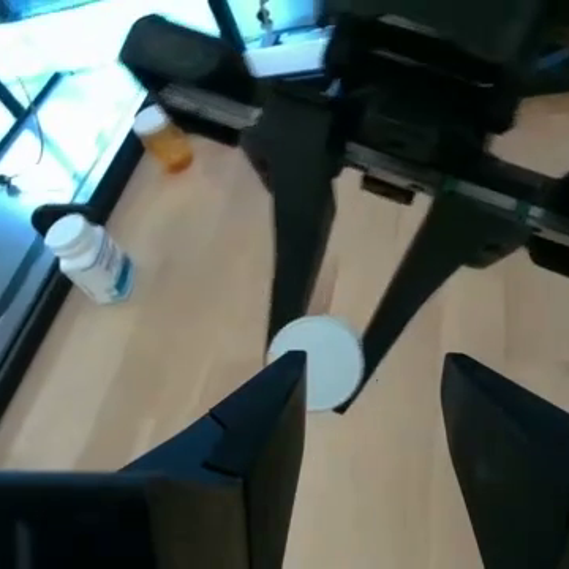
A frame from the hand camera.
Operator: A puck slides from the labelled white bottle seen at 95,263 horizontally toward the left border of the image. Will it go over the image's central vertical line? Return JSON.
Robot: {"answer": "no"}
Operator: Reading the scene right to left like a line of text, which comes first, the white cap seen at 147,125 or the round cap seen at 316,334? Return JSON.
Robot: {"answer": "the round cap"}
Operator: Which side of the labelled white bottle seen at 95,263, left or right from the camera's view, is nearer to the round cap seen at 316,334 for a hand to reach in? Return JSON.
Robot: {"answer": "right"}
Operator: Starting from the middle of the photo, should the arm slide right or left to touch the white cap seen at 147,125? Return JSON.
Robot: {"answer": "left"}
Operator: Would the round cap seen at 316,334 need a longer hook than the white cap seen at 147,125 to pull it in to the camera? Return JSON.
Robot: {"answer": "no"}
